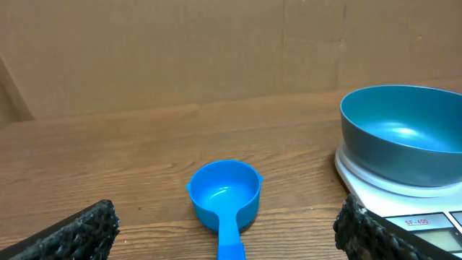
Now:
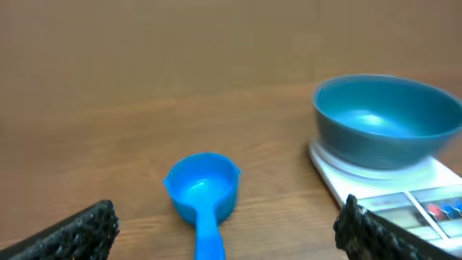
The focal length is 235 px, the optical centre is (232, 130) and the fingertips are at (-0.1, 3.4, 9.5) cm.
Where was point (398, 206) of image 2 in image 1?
[438, 227]
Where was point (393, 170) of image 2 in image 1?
[429, 187]
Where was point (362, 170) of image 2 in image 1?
[393, 185]
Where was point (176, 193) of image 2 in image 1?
[198, 199]
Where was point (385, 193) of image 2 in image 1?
[422, 212]
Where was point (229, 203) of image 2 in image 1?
[251, 212]
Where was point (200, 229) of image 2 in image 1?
[222, 237]
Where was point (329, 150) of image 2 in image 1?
[356, 161]
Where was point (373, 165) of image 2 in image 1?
[406, 180]
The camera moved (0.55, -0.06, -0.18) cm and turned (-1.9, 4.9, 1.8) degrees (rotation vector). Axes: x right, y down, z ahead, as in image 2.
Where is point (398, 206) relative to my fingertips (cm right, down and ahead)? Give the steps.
In image 1: (438, 227)
Lens distortion: small
Corrected for the turn = (438, 227) rotated by (1.9, -4.9, -1.8) degrees = (405, 206)
Disparity in x = 405 − 398 = 7 px, too small to triangulate
Depth ≈ 26.3 cm
Right of the camera ≈ 18.9 cm
Down from the camera ≈ 8.5 cm
Offset = (right, down, depth) − fingertips = (18.9, 8.5, 26.3) − (-0.1, 3.4, 9.5) = (19.0, 5.1, 16.8) cm
If I closed now, would that point be between the fingertips? no
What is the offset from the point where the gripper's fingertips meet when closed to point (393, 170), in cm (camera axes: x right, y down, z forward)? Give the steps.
In image 1: (429, 187)
Lens distortion: small
Corrected for the turn = (429, 187) rotated by (1.9, -4.9, -1.8) degrees = (397, 170)
Disparity in x = 397 − 393 = 4 px, too small to triangulate
Depth ≈ 27.5 cm
Right of the camera ≈ 19.1 cm
Down from the camera ≈ 4.7 cm
Offset = (right, down, depth) − fingertips = (19.1, 4.7, 27.5) − (-0.1, 3.4, 9.5) = (19.2, 1.3, 18.0) cm
If I closed now, would that point be between the fingertips? no
